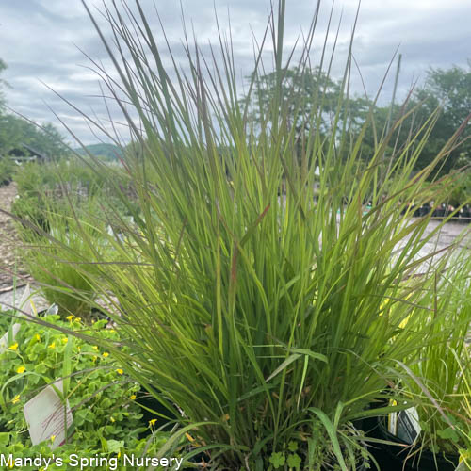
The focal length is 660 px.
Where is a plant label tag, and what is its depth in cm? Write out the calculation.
Position in the image: (48, 416)
Edges: (48, 386), (51, 448)
Apparent span = √((51 − 48)² + (448 − 386)²) = 62 px
Physical span ≈ 9.5 cm
Distance from the camera = focal length × physical span / apparent span = 660 × 9.5 / 62 = 101.1 cm
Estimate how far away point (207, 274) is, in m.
0.895
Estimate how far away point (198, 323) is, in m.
0.893
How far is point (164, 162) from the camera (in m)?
0.873
